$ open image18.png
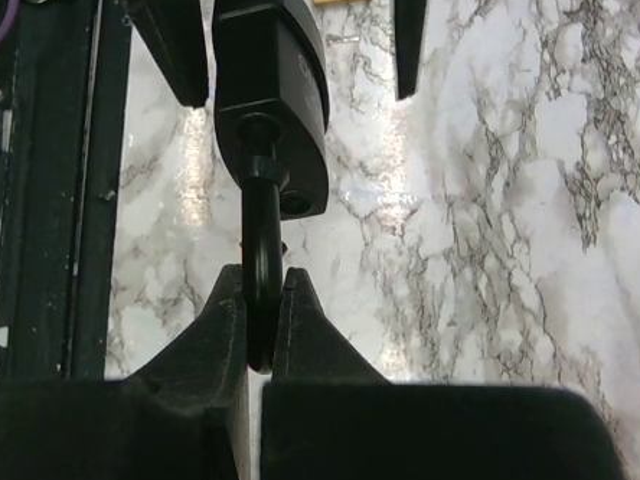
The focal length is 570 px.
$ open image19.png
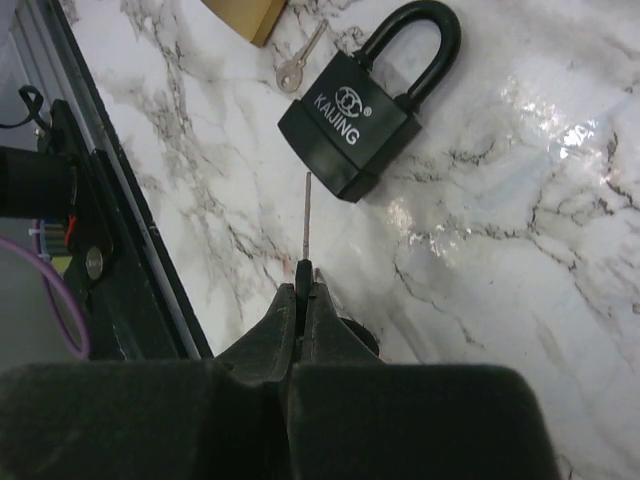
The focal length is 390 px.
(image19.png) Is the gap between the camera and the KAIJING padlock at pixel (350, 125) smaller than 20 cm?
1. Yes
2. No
1. Yes
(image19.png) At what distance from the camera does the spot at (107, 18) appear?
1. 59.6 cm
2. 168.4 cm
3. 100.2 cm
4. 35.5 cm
4. 35.5 cm
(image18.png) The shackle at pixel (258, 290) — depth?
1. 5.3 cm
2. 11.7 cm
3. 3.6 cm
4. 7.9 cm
2. 11.7 cm
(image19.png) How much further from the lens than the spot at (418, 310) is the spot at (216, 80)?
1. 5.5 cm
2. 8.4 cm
2. 8.4 cm
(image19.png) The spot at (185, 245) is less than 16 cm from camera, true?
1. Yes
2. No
2. No
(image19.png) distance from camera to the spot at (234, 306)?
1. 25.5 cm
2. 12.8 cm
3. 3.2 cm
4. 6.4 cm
1. 25.5 cm
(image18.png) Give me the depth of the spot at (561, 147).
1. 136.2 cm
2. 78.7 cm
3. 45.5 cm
3. 45.5 cm
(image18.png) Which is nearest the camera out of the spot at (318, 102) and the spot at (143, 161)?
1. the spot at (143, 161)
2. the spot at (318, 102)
2. the spot at (318, 102)
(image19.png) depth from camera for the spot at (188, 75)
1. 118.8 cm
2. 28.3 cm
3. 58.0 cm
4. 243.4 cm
2. 28.3 cm
